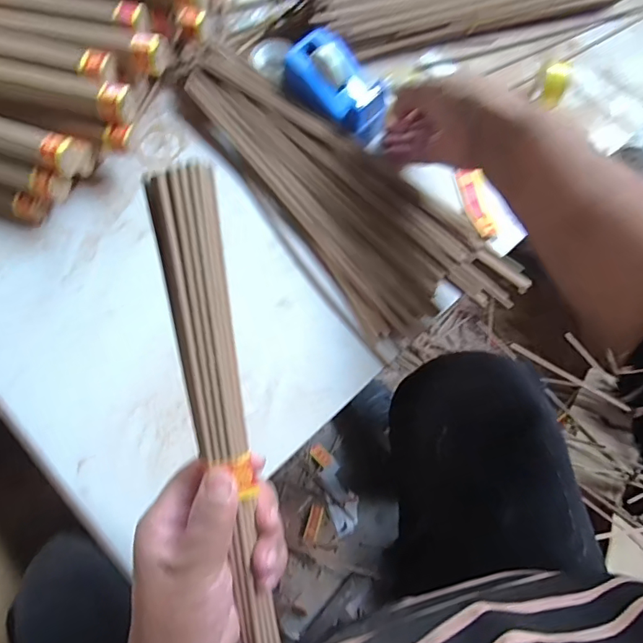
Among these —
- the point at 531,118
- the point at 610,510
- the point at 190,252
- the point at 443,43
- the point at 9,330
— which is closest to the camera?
the point at 190,252

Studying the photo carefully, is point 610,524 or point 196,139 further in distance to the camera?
point 610,524

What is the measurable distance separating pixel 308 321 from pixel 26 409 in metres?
0.25

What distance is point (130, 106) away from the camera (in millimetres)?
395

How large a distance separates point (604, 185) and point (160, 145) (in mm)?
372

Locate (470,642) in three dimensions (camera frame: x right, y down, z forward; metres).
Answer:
(0.069, 0.150, 0.211)

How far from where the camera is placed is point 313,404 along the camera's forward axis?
38.6cm

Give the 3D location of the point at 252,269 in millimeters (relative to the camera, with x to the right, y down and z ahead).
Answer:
(-64, -46, 420)

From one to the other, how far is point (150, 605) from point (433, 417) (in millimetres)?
259

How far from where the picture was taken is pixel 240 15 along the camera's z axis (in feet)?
1.70

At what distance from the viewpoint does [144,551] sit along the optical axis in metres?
0.21

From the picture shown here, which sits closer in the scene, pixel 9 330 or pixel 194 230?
pixel 194 230

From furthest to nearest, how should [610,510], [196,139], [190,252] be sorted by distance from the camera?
[610,510] > [196,139] > [190,252]

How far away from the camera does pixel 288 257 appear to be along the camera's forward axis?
0.42m

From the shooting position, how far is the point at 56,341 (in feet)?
1.24

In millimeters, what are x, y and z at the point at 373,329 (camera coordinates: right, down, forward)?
(43, 8, 405)

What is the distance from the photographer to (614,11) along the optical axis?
545mm

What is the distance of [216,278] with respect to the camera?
215mm

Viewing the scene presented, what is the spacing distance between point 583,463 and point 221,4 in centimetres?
68.3

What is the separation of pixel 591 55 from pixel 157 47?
0.44 m

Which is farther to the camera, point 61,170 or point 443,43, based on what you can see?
point 443,43

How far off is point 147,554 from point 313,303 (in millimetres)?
250

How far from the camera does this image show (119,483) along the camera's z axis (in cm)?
34.6
